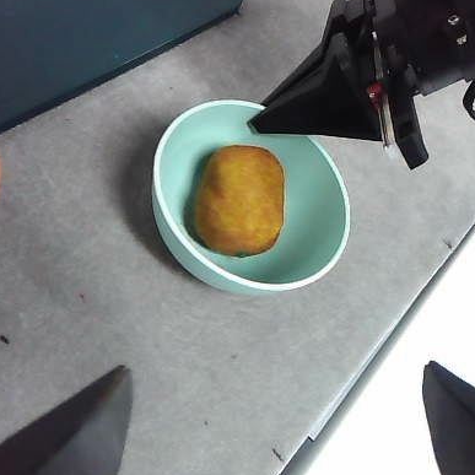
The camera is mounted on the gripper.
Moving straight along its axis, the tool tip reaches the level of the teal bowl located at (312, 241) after 221 mm.
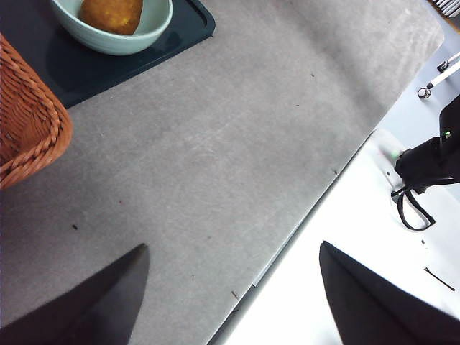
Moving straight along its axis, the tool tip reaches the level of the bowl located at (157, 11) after 298 mm.
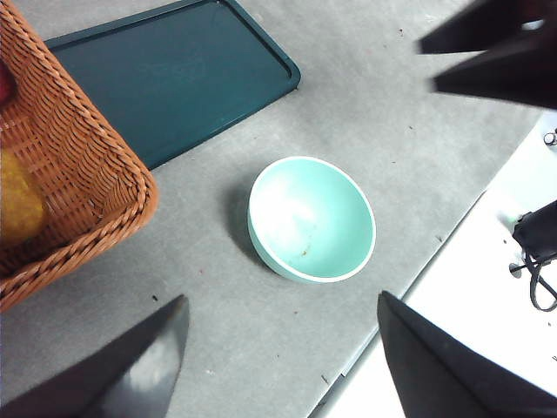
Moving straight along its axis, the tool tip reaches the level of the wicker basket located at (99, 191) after 198 mm.
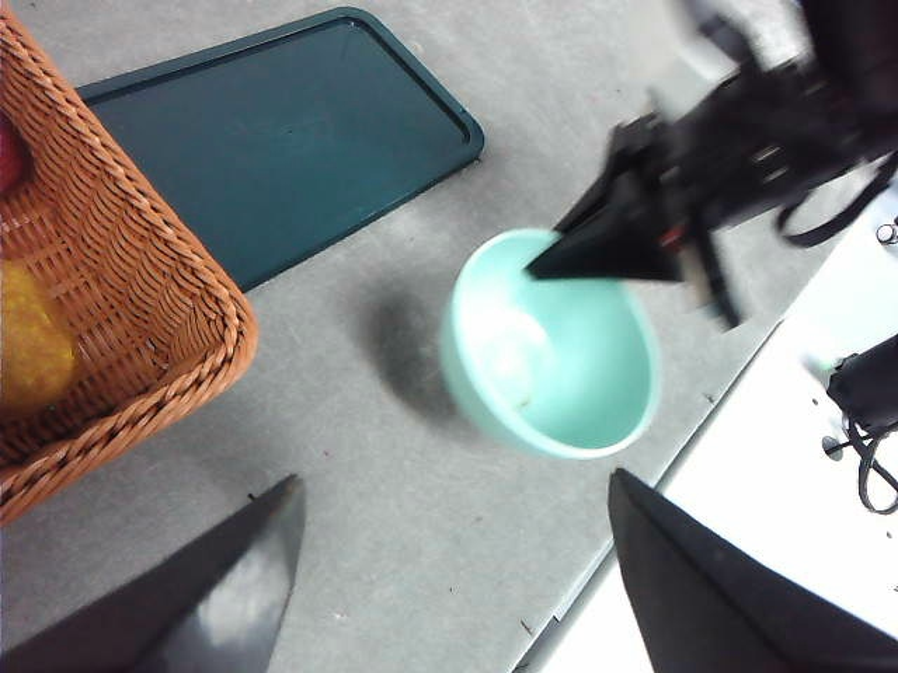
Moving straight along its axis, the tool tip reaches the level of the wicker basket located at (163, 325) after 196 mm.
